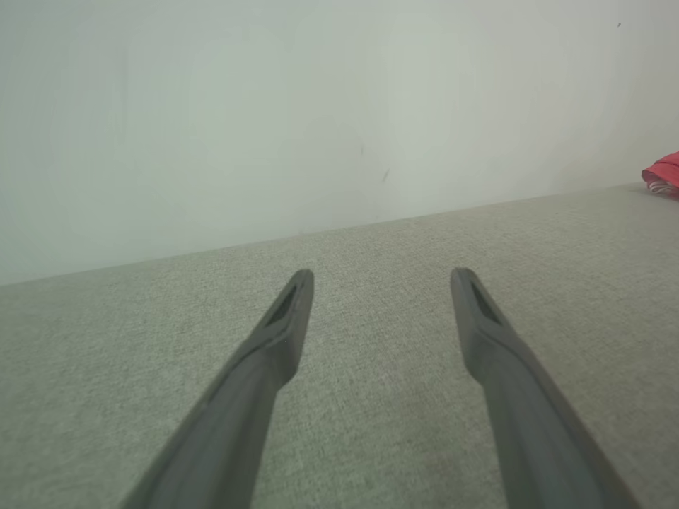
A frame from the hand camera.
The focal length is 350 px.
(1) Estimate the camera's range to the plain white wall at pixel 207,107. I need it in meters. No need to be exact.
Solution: 0.37 metres
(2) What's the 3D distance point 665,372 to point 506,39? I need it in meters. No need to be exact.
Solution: 0.47 metres
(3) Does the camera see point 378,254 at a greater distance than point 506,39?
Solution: No
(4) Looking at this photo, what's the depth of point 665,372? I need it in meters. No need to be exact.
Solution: 0.13 metres
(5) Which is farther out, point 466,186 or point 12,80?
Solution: Point 466,186
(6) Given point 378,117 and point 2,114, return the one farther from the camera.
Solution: Point 378,117
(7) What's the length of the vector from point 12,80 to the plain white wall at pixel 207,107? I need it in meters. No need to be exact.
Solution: 0.16 metres
